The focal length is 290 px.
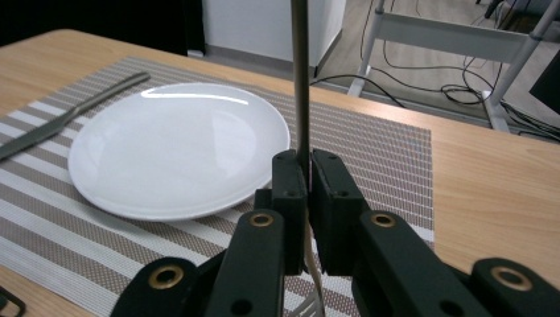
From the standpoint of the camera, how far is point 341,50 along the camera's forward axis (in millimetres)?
2121

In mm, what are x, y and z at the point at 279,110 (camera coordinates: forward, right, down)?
(352, 1, -60)

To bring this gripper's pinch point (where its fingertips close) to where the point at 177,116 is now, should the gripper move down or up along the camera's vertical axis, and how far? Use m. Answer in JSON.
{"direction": "up", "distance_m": 0.055}

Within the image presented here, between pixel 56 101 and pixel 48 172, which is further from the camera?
pixel 56 101

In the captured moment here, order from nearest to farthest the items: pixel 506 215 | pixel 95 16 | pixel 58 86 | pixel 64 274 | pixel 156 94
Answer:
1. pixel 64 274
2. pixel 506 215
3. pixel 156 94
4. pixel 58 86
5. pixel 95 16

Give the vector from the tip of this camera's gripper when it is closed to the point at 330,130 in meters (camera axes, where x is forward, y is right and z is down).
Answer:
(0.215, 0.050, -0.041)

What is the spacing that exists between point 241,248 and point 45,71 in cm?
47.8

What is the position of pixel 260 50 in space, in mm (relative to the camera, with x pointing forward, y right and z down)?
(1813, -114, -686)

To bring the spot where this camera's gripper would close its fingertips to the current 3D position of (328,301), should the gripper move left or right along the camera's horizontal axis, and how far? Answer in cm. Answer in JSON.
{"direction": "right", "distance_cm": 2.3}

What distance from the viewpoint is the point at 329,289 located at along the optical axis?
7.59 inches

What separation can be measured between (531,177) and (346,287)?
0.788 ft

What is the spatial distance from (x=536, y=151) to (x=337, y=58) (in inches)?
72.05

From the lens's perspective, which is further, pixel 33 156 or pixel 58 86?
pixel 58 86

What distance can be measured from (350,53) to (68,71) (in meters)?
2.004

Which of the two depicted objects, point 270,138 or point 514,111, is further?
point 514,111

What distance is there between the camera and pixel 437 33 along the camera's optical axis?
1.506m

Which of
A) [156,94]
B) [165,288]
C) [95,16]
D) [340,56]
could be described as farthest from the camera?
[340,56]

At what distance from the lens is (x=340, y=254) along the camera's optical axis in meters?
0.078

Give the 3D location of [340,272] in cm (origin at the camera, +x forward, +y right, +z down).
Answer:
(8.0, 1.7, 3.2)

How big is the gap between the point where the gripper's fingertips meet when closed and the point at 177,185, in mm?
168

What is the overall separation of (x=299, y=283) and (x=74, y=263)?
0.509 ft

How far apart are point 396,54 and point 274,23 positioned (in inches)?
40.21

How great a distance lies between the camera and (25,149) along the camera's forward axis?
276mm

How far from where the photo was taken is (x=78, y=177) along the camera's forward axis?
9.11 inches

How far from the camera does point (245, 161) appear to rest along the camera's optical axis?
0.903 feet

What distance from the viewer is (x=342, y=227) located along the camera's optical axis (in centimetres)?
7.6

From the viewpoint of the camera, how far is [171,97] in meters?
0.338
